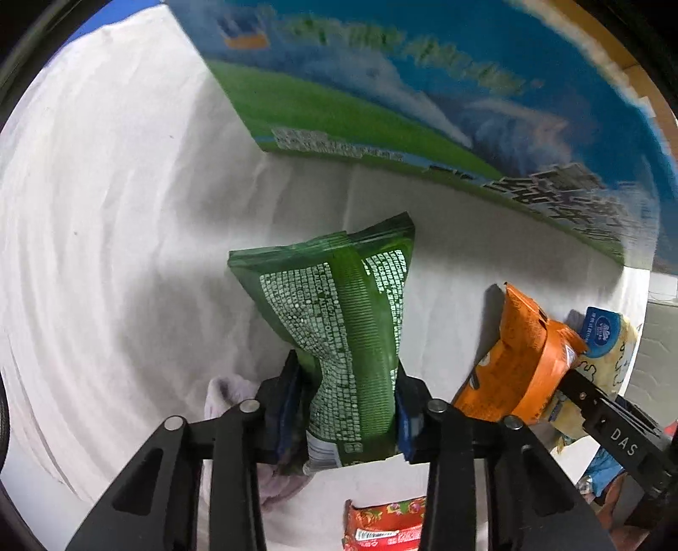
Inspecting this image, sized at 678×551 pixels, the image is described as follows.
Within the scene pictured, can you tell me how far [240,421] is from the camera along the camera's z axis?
6.5cm

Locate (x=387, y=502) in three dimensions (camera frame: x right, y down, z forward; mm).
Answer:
(32, 150, 133)

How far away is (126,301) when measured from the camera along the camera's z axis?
11.3 centimetres

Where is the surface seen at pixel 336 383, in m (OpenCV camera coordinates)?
(-0.002, 0.032, 0.081)

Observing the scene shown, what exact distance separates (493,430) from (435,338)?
6.8 cm

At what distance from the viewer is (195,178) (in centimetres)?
11.4

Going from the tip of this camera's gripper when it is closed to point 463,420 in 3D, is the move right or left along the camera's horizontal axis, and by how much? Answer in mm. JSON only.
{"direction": "right", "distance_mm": 37}

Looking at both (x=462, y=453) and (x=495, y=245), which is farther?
(x=495, y=245)

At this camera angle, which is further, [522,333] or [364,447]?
[522,333]

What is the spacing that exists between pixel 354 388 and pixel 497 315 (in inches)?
4.00

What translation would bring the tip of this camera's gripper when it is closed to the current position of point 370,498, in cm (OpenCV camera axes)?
(2.0, 10.9, 0.1)

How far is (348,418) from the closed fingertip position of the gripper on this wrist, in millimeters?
51

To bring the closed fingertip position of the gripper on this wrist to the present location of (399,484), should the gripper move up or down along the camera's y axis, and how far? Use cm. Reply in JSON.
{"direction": "down", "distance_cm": 9.6}

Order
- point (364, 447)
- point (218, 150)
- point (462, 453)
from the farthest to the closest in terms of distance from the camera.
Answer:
1. point (218, 150)
2. point (364, 447)
3. point (462, 453)

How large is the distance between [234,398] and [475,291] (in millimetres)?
134

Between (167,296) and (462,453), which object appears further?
(167,296)

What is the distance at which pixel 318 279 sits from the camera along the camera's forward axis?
0.275 feet

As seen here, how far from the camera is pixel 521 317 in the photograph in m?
0.116

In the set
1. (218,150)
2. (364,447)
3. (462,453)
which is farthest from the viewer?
(218,150)

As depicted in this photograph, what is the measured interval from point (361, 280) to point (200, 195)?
97 millimetres

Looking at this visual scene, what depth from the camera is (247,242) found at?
0.385ft

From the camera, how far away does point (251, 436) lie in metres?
0.064

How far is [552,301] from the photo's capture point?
0.133 m

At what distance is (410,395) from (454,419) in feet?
0.061

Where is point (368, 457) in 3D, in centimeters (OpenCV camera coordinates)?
(1.0, 6.5, 8.3)

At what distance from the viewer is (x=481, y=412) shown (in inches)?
4.49

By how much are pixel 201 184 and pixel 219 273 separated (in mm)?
49
